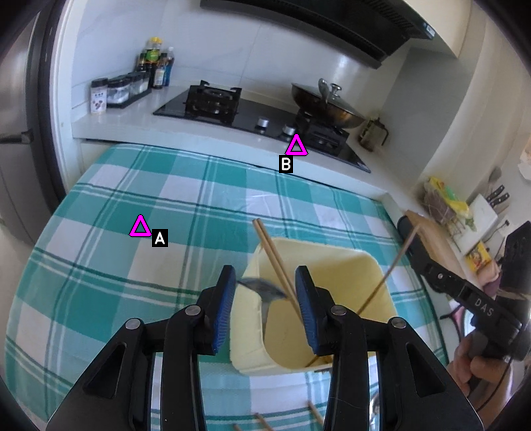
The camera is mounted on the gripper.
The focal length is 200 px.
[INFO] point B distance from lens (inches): 23.0
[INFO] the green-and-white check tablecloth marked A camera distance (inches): 11.5
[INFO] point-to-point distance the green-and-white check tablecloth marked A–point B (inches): 19.0
